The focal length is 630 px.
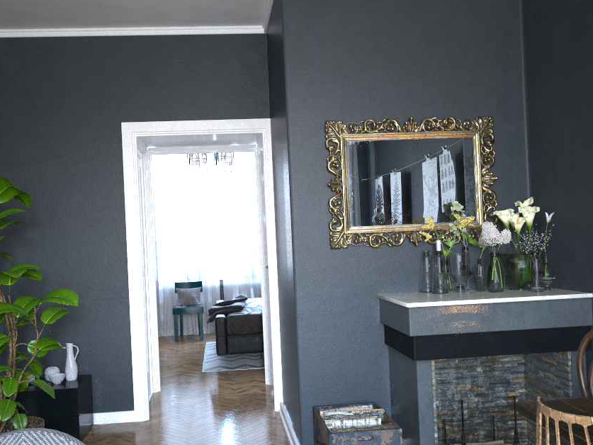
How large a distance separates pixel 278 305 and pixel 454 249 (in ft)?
5.06

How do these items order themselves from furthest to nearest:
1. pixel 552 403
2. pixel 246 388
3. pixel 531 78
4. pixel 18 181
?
pixel 246 388, pixel 18 181, pixel 531 78, pixel 552 403

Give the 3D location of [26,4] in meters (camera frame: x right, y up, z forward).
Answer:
(-1.83, 1.48, 4.25)

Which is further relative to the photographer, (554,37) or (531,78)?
(531,78)

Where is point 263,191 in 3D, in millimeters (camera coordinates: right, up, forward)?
(-309, 284, 5809)

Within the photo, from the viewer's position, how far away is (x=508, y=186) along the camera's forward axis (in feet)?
13.0

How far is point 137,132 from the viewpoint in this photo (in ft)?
15.7

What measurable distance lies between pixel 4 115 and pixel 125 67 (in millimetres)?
974

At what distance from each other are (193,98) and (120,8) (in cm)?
82

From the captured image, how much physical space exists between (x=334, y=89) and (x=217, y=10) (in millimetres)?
1302

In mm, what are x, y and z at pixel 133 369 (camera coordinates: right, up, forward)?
(-1238, -1116, 4697)

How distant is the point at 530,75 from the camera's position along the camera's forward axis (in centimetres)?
392

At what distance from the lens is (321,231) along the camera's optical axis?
3.80 m

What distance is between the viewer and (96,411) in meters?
4.69

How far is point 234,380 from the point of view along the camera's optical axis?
5.99m

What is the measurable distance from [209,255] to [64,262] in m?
4.64

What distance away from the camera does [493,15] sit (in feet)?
13.1

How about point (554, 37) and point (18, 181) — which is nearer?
point (554, 37)

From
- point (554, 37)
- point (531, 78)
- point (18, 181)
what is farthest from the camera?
point (18, 181)

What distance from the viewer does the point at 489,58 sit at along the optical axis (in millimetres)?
3966

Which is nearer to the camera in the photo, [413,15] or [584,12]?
[584,12]

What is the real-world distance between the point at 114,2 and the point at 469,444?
3627 millimetres

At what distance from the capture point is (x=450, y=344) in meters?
3.26
